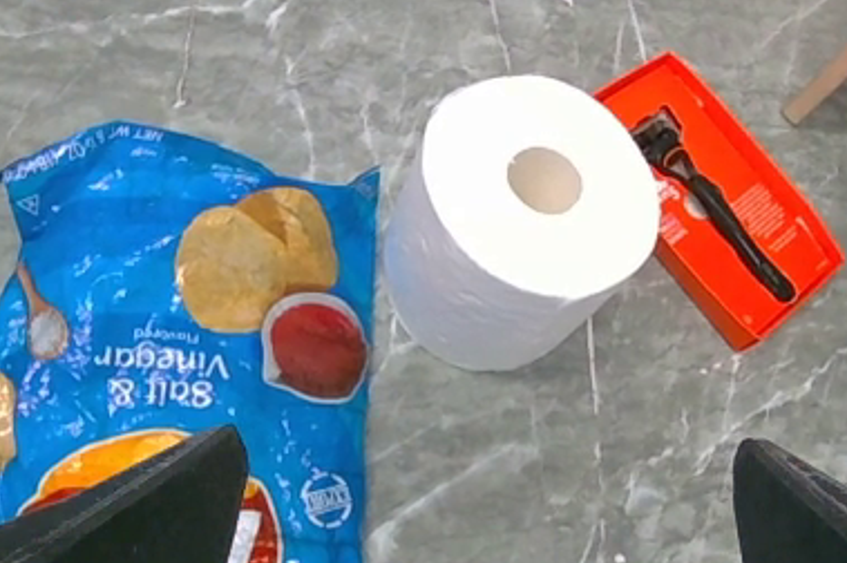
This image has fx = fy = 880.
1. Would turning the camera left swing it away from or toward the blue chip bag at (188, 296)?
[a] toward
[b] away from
[a]
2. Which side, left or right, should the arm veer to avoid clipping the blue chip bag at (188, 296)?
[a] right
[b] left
[a]
